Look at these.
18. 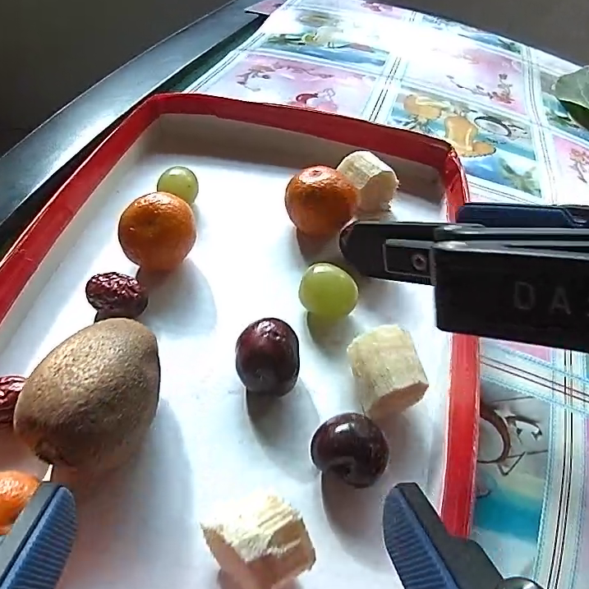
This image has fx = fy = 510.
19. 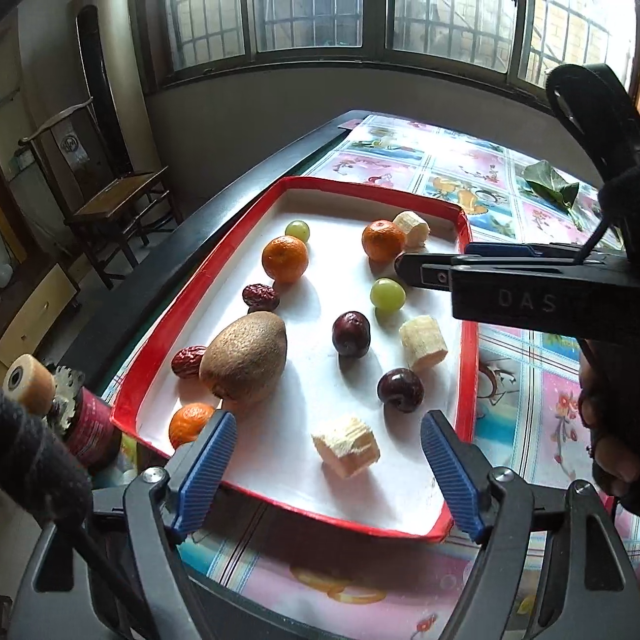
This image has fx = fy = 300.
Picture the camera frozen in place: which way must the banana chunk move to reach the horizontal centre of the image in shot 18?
left
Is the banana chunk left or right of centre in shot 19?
right
